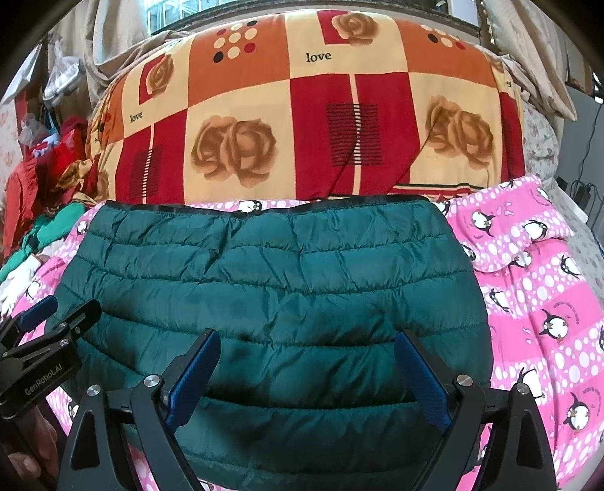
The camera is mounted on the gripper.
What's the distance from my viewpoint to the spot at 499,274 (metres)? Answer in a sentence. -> In camera coordinates, the spot at 499,274 has a depth of 0.299 metres.
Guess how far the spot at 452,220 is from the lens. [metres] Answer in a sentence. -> In this image, the depth of the spot at 452,220 is roughly 0.371 metres.
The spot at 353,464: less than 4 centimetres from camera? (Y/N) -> N.
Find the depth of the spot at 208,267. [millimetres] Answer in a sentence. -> Looking through the camera, the spot at 208,267 is about 176 millimetres away.
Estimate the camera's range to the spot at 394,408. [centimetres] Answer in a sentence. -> The spot at 394,408 appears at a camera distance of 11.4 centimetres.
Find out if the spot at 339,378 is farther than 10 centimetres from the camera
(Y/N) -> Y.
